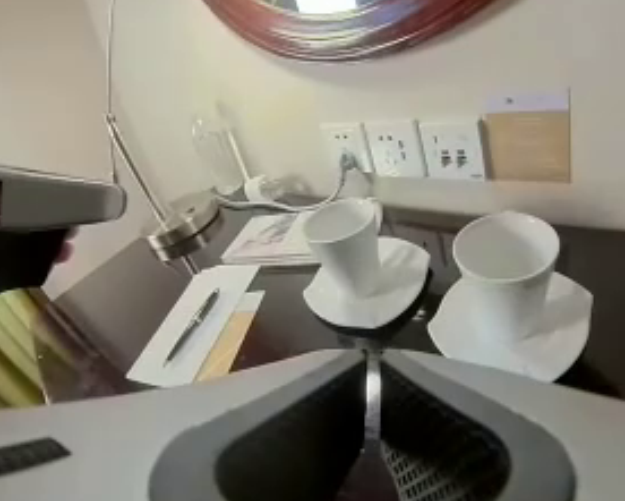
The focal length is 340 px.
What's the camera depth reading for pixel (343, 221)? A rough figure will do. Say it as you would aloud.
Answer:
Three hundred ninety-six millimetres.
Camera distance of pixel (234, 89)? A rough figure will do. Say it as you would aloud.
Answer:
Six hundred sixty-nine millimetres.
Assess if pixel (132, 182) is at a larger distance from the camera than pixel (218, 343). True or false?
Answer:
True.
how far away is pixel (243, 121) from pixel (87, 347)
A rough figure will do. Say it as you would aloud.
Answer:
Five hundred twenty millimetres.
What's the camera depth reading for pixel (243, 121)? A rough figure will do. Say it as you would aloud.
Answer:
Seven hundred fourteen millimetres.
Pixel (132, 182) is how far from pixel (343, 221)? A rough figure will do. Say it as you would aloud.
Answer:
One thousand one hundred fifty-five millimetres.
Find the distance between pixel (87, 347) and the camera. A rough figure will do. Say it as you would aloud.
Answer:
Five hundred twenty-four millimetres.
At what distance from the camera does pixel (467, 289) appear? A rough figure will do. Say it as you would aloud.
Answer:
Three hundred forty-one millimetres.
